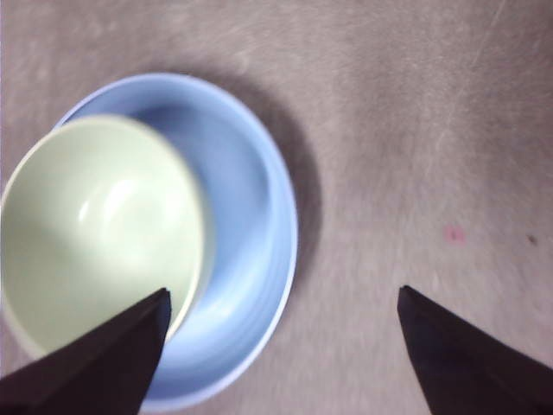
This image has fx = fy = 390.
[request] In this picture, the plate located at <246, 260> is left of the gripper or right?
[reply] Left.
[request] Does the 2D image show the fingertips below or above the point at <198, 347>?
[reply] Above.
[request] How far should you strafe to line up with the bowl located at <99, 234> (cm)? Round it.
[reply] Left by 13 cm.
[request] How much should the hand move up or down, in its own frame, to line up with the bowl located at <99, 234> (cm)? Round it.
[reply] Down by 5 cm.
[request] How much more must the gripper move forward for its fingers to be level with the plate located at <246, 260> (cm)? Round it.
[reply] 11 cm.
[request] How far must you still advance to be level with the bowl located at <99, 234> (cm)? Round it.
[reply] 15 cm.
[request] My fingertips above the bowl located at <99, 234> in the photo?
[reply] No.
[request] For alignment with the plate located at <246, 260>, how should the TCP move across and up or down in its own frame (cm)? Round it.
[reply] Left by 2 cm and down by 5 cm.
